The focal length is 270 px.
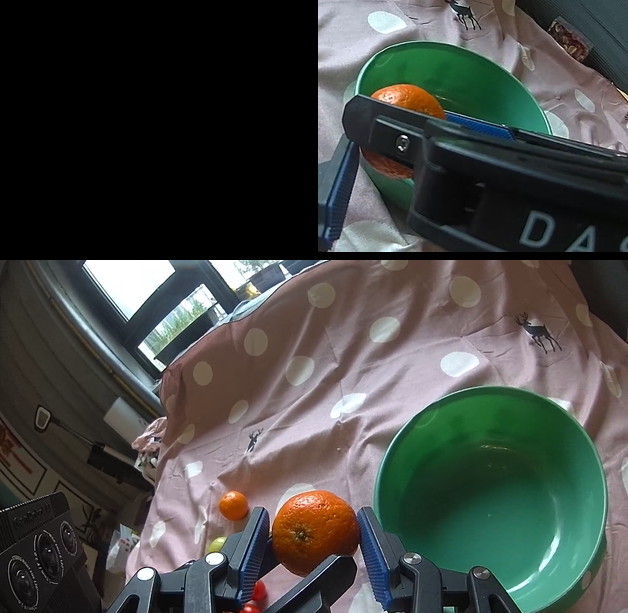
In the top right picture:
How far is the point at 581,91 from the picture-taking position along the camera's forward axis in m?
0.64

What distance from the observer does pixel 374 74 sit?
253 millimetres

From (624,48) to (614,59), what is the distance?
0.156 ft

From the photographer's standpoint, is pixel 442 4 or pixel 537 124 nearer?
pixel 537 124

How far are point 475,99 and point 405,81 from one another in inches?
3.75

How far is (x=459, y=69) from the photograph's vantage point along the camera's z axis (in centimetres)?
33.6

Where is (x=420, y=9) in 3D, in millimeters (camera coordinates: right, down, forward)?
(-100, -229, 493)

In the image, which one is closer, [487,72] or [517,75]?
[487,72]

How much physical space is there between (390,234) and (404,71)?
188mm

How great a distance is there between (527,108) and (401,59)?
0.522 ft

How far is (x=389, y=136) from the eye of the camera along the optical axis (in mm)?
81

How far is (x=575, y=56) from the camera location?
0.65 meters

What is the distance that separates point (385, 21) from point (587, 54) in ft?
1.64

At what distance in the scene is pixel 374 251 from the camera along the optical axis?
7.63 inches

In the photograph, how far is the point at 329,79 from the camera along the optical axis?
267mm

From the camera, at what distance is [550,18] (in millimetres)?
675

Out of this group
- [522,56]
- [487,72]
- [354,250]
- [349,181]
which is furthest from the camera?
[522,56]

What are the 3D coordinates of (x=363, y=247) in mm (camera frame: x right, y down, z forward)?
(-82, 103, 193)

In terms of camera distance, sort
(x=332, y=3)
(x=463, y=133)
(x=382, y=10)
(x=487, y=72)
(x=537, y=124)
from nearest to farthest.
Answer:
(x=463, y=133)
(x=537, y=124)
(x=487, y=72)
(x=332, y=3)
(x=382, y=10)

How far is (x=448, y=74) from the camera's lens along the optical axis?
340 millimetres

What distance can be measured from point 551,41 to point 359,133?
0.65 meters

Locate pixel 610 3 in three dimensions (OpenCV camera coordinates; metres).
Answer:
(0.421, -0.322, 0.658)
